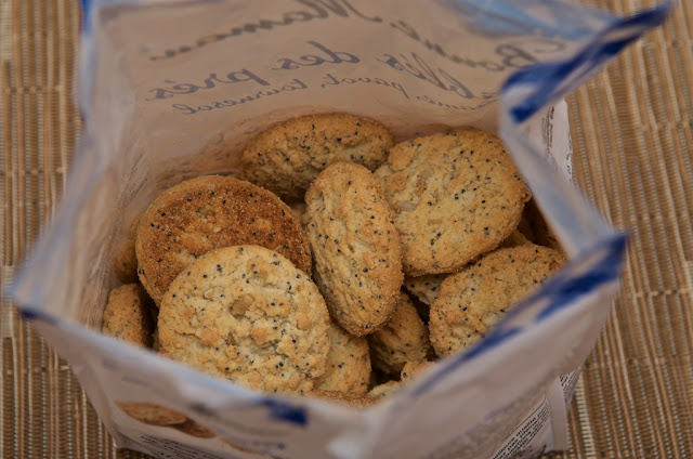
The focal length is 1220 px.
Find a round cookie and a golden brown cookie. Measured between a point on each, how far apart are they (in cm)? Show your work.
Round cookie: pixel (247, 319), depth ≈ 38.9 cm
Golden brown cookie: pixel (211, 227), depth ≈ 40.7 cm
Offset in the image plane ≈ 3.2 cm
Depth offset = 40.7 - 38.9 = 1.8 cm
Total distance = √(offset in the image plane² + depth offset²) = √(3.2² + 1.8²) = 3.7 cm
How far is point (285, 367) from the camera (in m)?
0.39
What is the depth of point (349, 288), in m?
0.40
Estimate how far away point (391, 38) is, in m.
0.40
